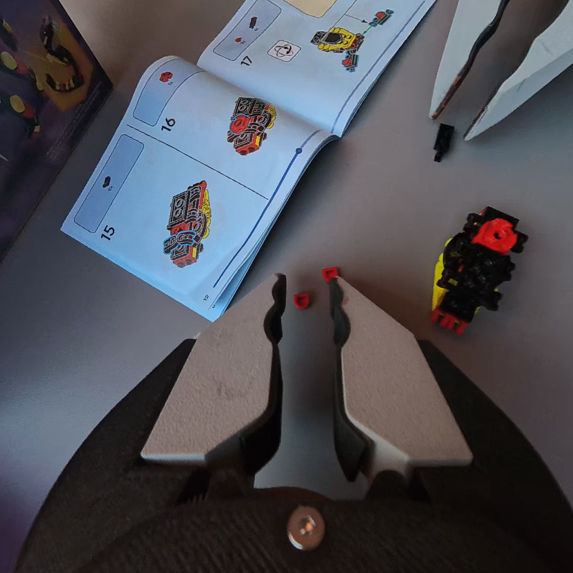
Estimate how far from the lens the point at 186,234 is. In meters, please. 0.167 meters
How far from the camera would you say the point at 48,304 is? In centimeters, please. 17.1 centimeters
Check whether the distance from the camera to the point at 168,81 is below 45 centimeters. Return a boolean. True
